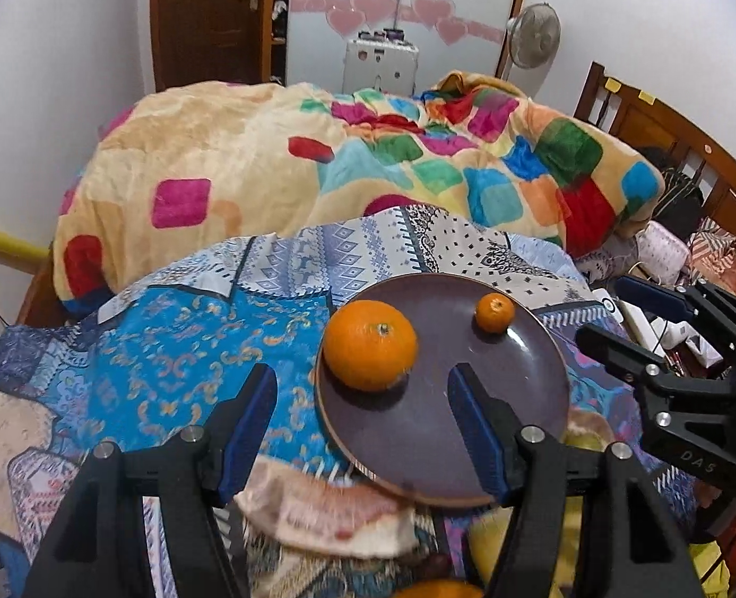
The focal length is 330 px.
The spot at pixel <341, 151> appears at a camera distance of forty-nine centimetres.
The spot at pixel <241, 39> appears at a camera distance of one hundred sixty centimetres.
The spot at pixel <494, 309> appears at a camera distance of twenty-five centimetres.
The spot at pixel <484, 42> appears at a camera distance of one hundred forty-eight centimetres.
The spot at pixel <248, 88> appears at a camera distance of sixty-seven centimetres.
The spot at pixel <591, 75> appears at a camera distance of one hundred one centimetres.
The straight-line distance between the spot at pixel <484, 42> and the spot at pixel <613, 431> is two hundred twenty centimetres.
